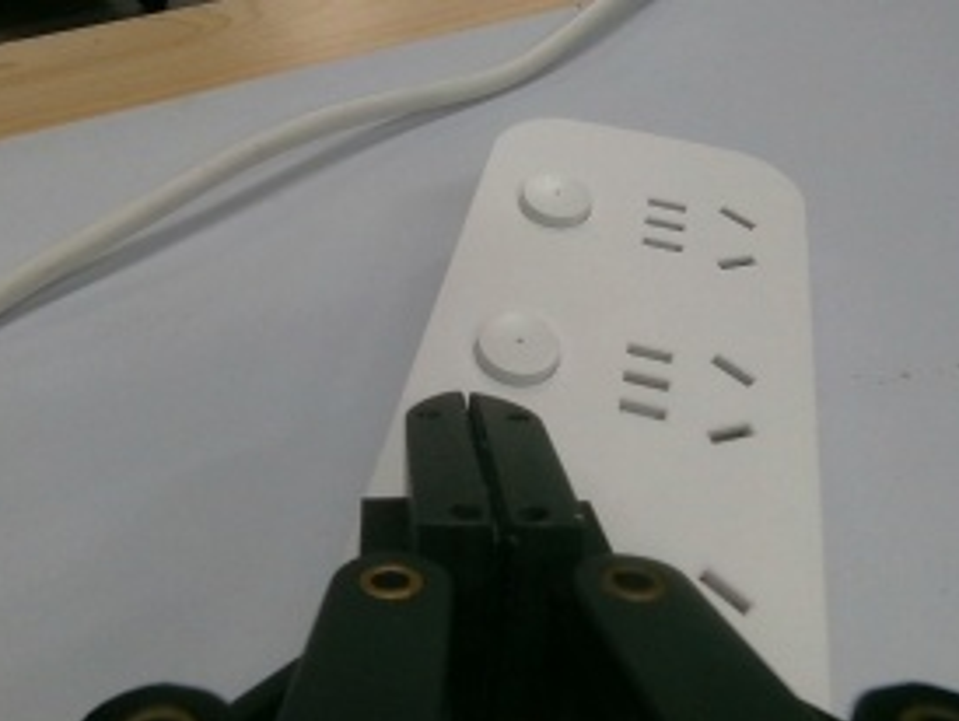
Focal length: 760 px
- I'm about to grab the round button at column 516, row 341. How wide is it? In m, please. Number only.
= 0.014
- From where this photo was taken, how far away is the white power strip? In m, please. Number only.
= 0.138
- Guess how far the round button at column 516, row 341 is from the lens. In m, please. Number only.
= 0.130
